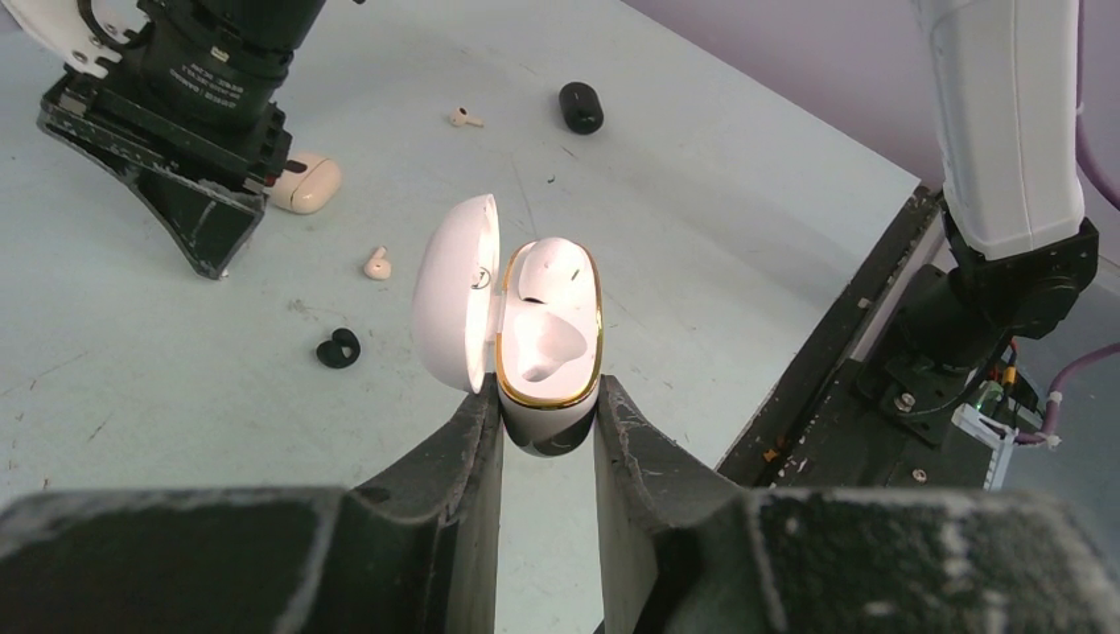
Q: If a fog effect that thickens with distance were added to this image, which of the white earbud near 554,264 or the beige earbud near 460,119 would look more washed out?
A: the beige earbud
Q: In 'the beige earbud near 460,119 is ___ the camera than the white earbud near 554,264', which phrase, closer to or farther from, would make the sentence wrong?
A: closer to
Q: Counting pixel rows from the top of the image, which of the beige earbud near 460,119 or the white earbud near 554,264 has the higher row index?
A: the white earbud
